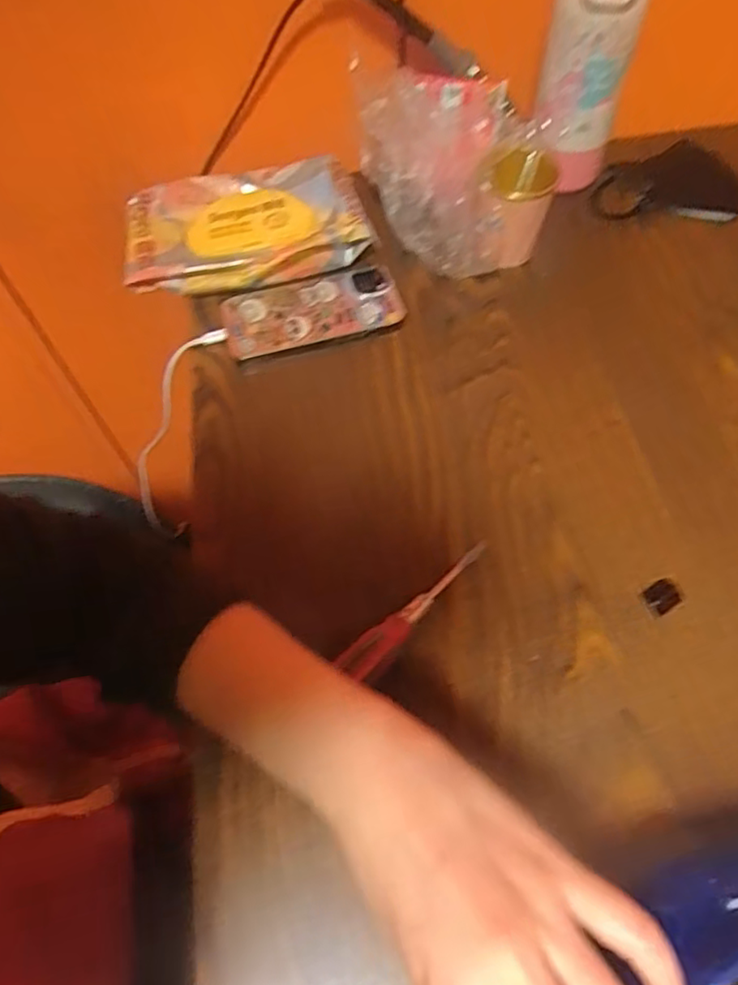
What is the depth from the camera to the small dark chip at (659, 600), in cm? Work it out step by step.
Opposite edges: (647, 608), (677, 585)
Physical size across the line of sight ≈ 2.4 cm
Apparent size = √((677 - 647)² + (608 - 585)²) = 38 px
Focal length ≈ 610 px
Distance = focal length · physical size / apparent size = 610 · 2.4 / 38 = 38.5 cm
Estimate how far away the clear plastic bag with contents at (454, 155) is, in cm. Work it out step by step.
Opposite edges: (452, 77), (452, 279)
Physical size across the line of sight ≈ 17.7 cm
Apparent size = 279 - 77 = 202 px
Distance = focal length · physical size / apparent size = 610 · 17.7 / 202 = 53.5 cm
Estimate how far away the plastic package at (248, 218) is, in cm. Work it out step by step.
Opposite edges: (124, 254), (366, 215)
Physical size across the line of sight ≈ 22.4 cm
Apparent size = √((366 - 124)² + (254 - 215)²) = 245 px
Distance = focal length · physical size / apparent size = 610 · 22.4 / 245 = 55.8 cm
